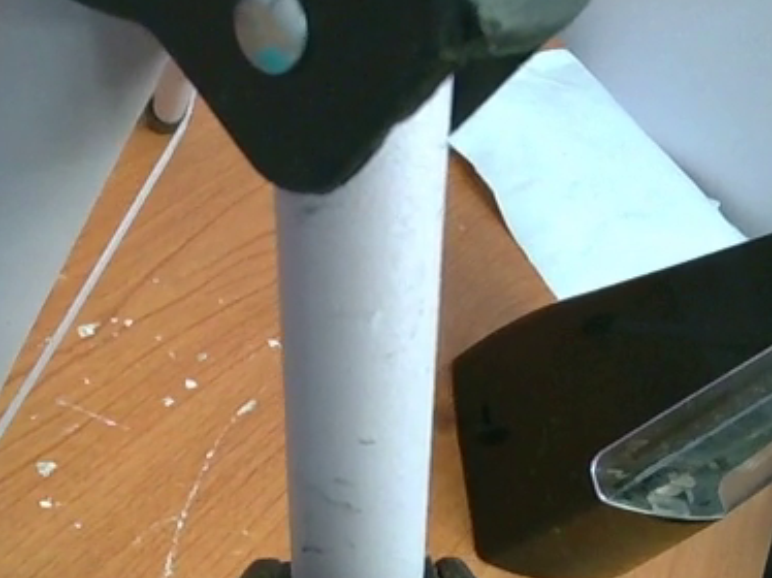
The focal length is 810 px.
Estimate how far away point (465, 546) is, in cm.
34.4
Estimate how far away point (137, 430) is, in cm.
29.2
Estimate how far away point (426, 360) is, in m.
0.07
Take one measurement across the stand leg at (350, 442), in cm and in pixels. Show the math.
Real size ≈ 1.3 cm
Edges: (288, 439), (431, 447)
Apparent size = √((431 - 288)² + (447 - 439)²) = 143 px
